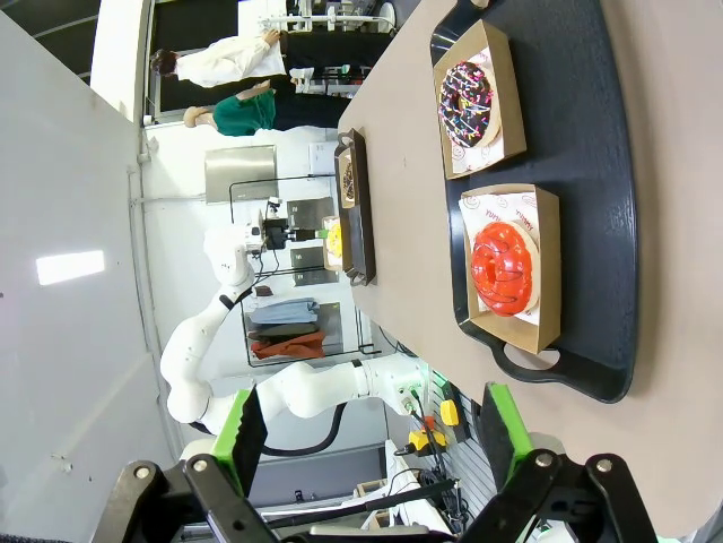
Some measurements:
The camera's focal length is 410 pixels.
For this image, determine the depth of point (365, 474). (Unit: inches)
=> 216.3 in.
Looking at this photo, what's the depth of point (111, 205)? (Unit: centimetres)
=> 329.9 cm.
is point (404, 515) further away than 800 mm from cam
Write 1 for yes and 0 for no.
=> 1
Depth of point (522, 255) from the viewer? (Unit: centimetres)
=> 33.3 cm.
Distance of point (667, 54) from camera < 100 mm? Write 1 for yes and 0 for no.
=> 0
